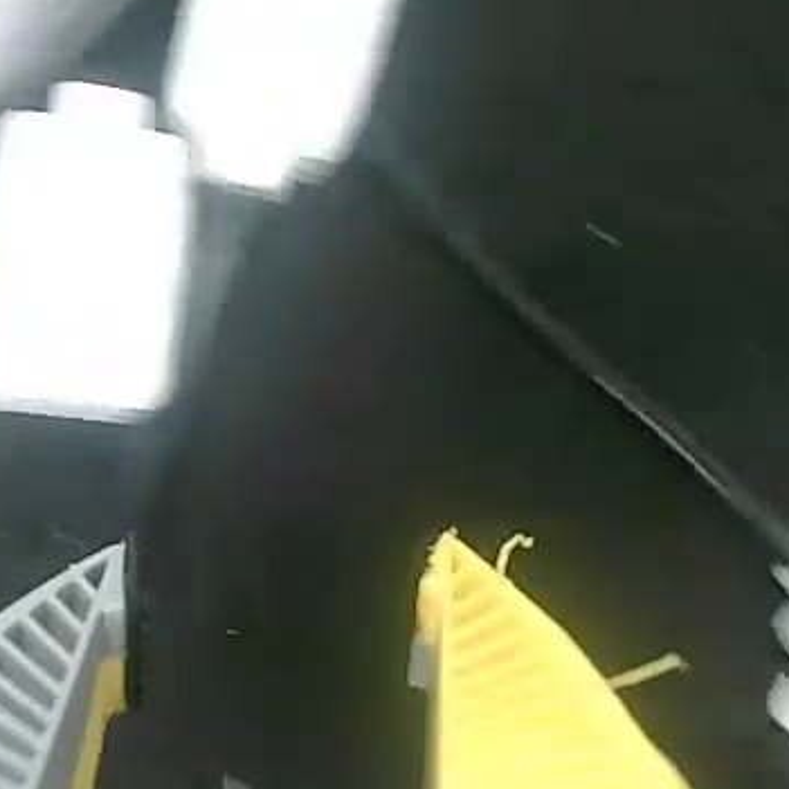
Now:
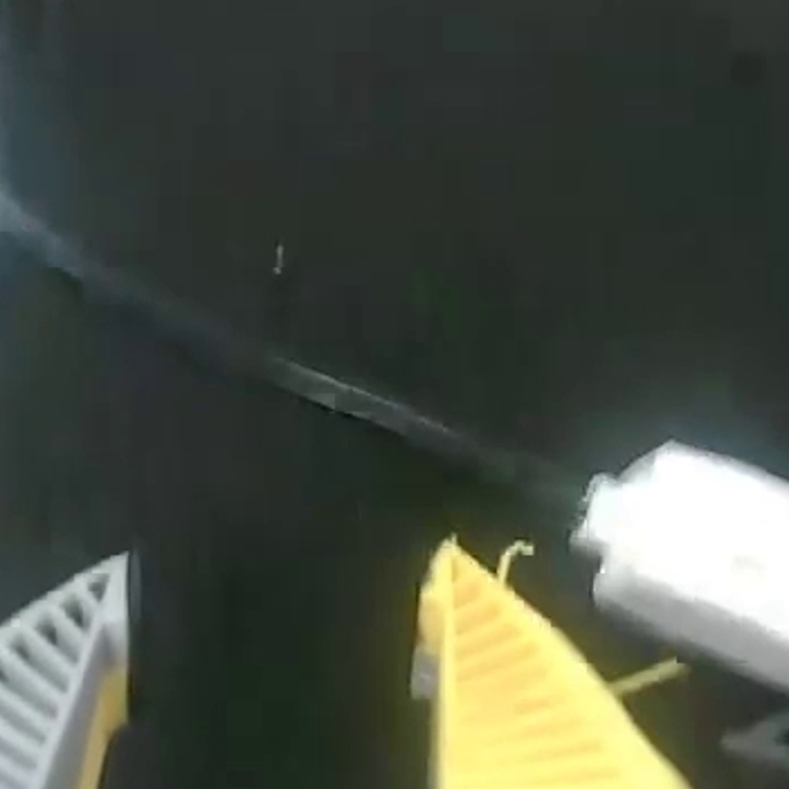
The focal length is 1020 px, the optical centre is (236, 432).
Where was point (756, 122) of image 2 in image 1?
out of view
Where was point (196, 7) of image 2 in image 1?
out of view
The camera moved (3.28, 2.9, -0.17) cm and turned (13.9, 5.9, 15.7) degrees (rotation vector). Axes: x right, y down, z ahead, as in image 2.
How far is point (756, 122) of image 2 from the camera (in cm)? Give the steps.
Same point in image 1: out of view, so can't triangulate
Estimated depth ≈ 28.3 cm
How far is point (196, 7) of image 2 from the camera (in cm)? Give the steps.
Same point in image 1: out of view, so can't triangulate
Estimated depth ≈ 26.3 cm
